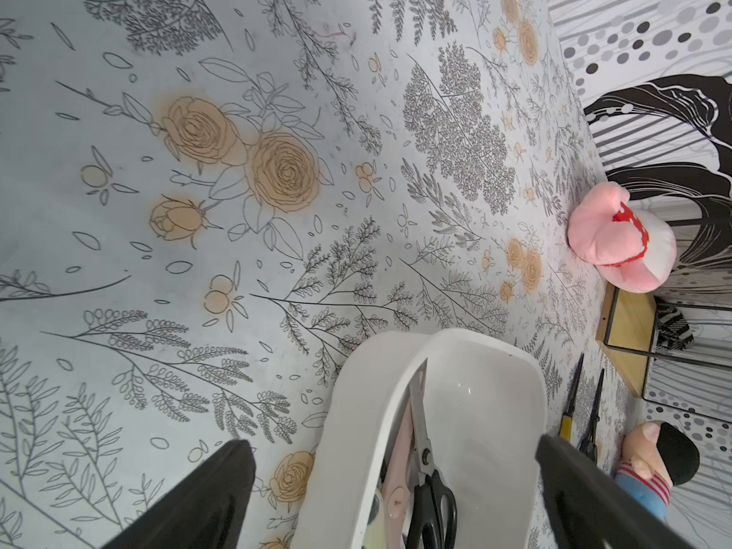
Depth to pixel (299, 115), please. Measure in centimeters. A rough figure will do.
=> 17cm from the camera.
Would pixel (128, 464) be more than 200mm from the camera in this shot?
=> No.
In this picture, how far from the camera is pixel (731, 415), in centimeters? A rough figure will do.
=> Pixel (731, 415) sits about 60cm away.
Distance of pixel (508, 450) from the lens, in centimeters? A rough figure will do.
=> I'd estimate 23cm.
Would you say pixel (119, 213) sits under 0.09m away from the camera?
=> No.
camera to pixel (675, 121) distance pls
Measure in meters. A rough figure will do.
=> 0.37m from the camera.
